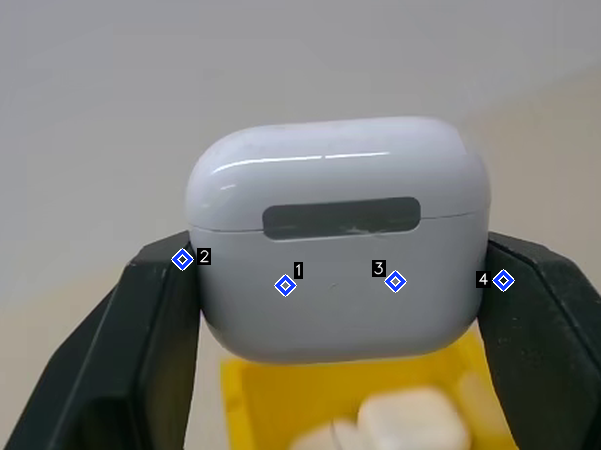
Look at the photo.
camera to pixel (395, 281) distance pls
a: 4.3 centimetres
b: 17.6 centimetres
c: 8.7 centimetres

c

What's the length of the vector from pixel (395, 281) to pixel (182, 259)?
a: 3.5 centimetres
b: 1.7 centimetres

a

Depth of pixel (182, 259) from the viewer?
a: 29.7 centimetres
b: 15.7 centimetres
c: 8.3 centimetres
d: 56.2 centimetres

c

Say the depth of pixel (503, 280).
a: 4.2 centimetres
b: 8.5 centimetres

b

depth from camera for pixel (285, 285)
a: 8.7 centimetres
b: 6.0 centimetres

a

